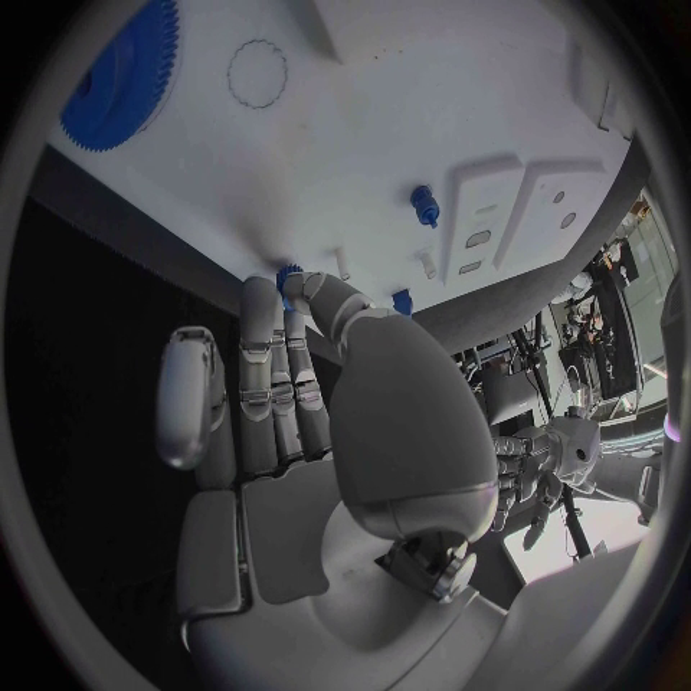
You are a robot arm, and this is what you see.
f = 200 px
closer one? the surface at x=206, y=184 / the surface at x=506, y=408
Answer in a sentence.
Answer: The nearer one is the surface at x=206, y=184.
I'm wondering how far the surface at x=330, y=163 is from the surface at x=510, y=303. Tell me briefly.
Answer: Just about 39.6 cm.
What is the direct line distance between the surface at x=206, y=184 and the surface at x=441, y=216? Tell me briefly.
Answer: Just about 14.1 cm.
How far off is the surface at x=495, y=287 from whoever took this picture? Tell me briefly.
Answer: 22.9 cm.
How much distance separates the camera from the surface at x=252, y=156? Tell me briefly.
Answer: 6.5 cm from the camera.
Depth of the surface at x=441, y=216 from the viewer? Tell me briefly.
Answer: About 11.3 cm.
